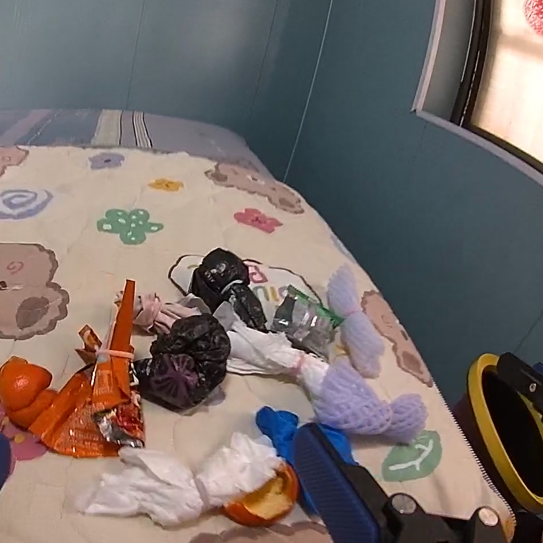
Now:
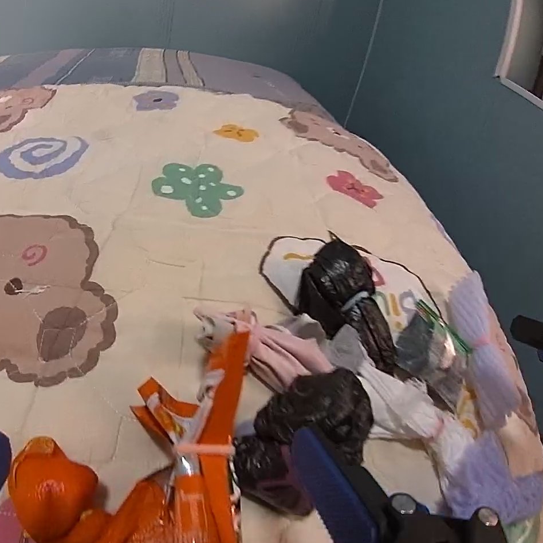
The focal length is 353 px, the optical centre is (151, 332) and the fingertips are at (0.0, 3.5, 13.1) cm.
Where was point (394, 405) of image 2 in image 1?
[258, 346]
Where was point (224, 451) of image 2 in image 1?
[126, 355]
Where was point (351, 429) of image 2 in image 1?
[210, 343]
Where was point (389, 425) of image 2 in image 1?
[258, 362]
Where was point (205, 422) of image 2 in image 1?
[112, 336]
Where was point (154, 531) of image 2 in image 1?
[85, 405]
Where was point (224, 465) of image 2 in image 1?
[126, 363]
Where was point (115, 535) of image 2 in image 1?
[59, 405]
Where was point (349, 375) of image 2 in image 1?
[208, 316]
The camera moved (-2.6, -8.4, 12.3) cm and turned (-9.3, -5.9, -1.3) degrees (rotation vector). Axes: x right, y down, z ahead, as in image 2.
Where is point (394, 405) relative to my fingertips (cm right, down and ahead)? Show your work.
Same point in image 1: (258, 346)
Lens distortion: too large to triangulate
Depth by eye ≈ 19.1 cm
Right of the camera ≈ 16.2 cm
Down from the camera ≈ 4.9 cm
Offset = (right, down, depth) - fingertips = (16.2, 4.9, 19.1) - (0.0, 3.5, 13.1) = (16.2, 1.4, 6.0) cm
Is that point where the fingertips would close? no
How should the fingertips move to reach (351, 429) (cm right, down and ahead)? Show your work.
Same point in image 1: (210, 343)
Lens distortion: too large to triangulate
Depth by eye ≈ 15.5 cm
Right of the camera ≈ 10.3 cm
Down from the camera ≈ 5.0 cm
Offset = (right, down, depth) - fingertips = (10.3, 5.0, 15.5) - (0.0, 3.5, 13.1) = (10.3, 1.5, 2.4) cm
Is that point where the fingertips would close? no
